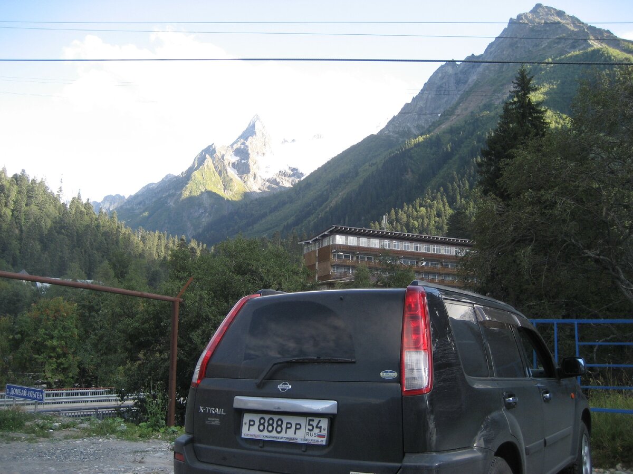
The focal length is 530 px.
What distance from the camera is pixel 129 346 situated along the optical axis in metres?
31.7

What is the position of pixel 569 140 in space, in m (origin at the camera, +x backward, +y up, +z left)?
(-21.39, 3.88, -10.17)

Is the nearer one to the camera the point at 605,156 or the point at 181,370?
the point at 605,156

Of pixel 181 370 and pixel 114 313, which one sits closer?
pixel 181 370

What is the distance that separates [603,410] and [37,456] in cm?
691

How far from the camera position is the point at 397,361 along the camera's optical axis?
2.83 metres

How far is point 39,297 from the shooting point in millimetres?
15375

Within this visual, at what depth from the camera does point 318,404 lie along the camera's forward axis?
2.90 m

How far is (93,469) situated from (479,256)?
20.9 metres

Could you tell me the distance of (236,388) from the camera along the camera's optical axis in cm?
321

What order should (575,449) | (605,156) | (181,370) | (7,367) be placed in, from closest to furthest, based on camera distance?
(575,449) → (7,367) → (605,156) → (181,370)

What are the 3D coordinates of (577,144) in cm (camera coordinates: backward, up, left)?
(-2130, 372, -1044)

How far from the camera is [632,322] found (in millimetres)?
7672

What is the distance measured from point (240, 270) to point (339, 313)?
97.1 ft

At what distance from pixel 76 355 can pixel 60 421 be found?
57705 mm

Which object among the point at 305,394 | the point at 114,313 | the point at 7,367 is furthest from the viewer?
the point at 114,313

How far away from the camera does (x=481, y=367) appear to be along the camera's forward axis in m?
3.28

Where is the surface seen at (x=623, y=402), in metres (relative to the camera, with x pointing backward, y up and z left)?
(-7.20, -2.23, -4.14)

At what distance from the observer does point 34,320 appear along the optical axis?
2959 centimetres

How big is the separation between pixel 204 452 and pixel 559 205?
19.9m

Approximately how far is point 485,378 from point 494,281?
80.1 ft

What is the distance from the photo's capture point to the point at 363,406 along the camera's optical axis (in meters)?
2.80

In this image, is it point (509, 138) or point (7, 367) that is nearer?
point (7, 367)
